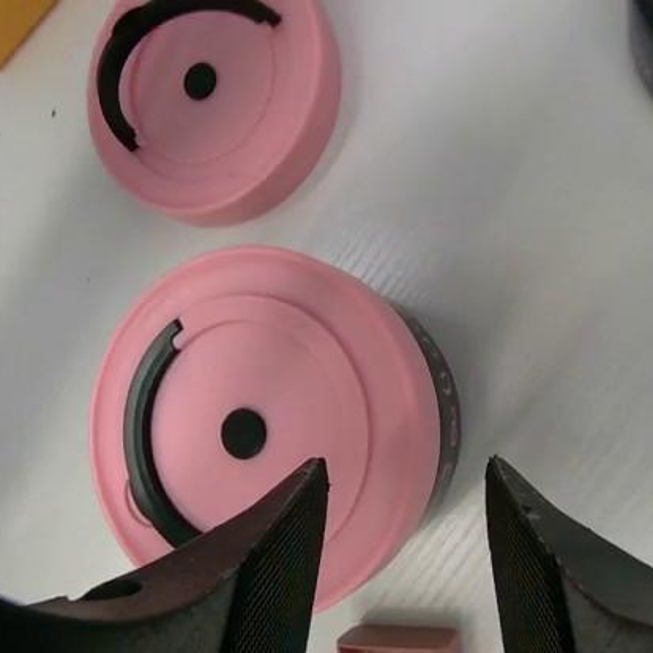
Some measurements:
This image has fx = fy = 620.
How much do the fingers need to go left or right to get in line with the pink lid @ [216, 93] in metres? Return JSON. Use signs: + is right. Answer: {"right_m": -0.085}
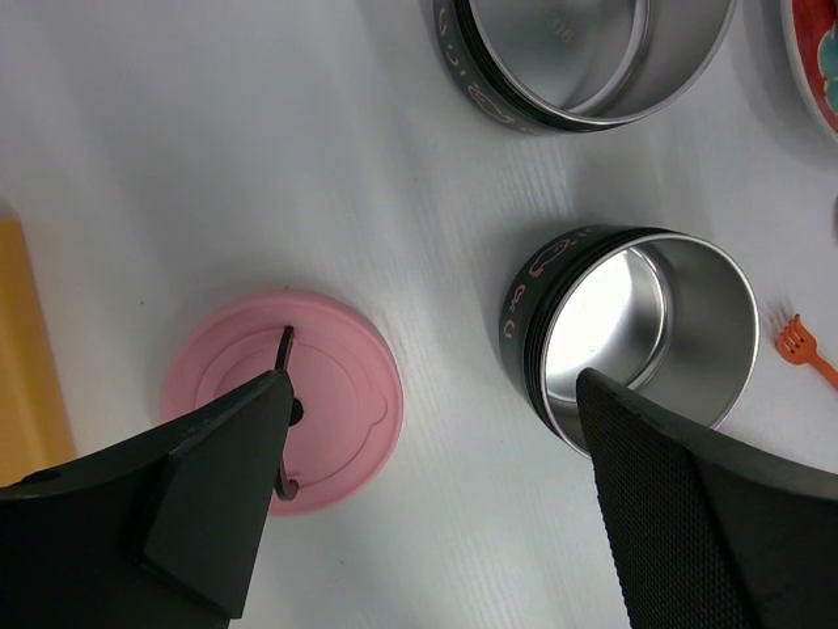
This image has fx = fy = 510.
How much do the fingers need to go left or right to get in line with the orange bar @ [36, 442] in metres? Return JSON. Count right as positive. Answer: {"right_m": -0.184}
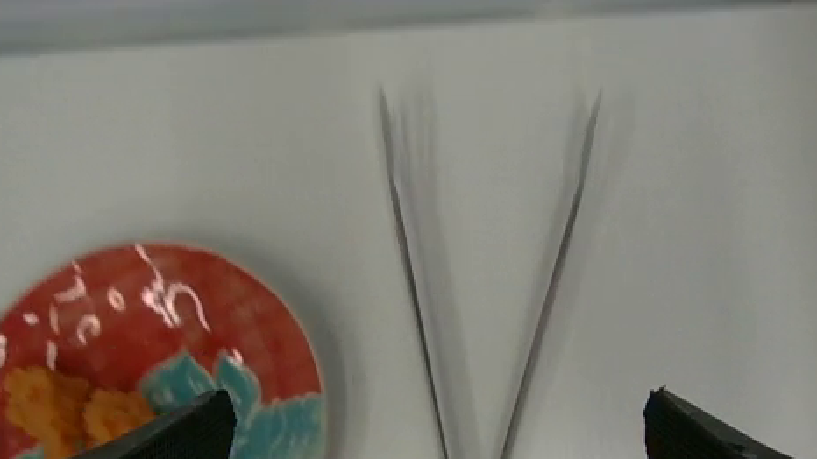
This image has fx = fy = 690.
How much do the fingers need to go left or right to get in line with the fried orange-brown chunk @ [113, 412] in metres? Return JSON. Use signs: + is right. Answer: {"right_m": -0.179}
